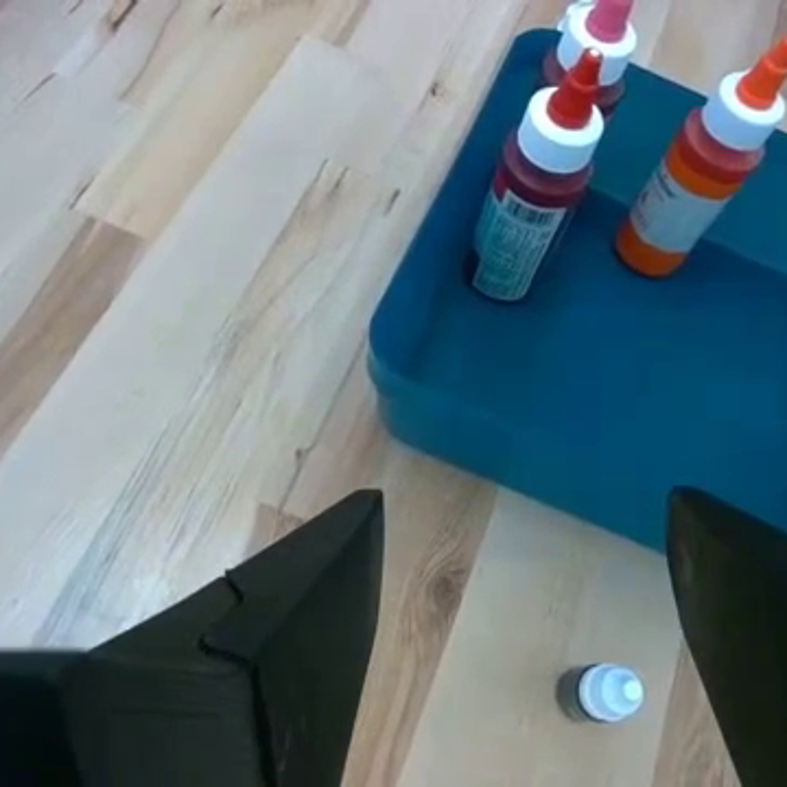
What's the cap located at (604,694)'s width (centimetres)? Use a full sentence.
Edge to edge, the cap located at (604,694) spans 2.2 centimetres.
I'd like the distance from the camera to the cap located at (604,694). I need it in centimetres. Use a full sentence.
The cap located at (604,694) sits 22.8 centimetres from the camera.
